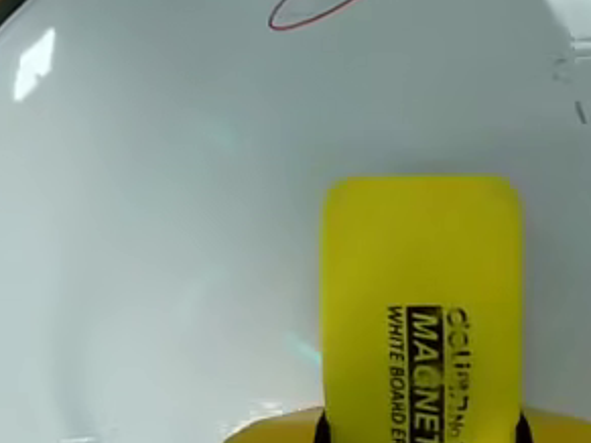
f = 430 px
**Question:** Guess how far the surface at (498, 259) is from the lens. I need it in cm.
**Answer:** 8.8 cm, roughly.

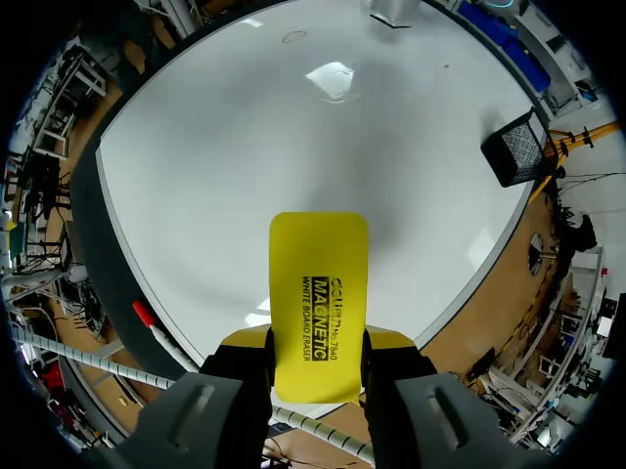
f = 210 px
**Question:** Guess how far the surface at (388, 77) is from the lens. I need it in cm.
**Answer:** 19.7 cm, roughly.

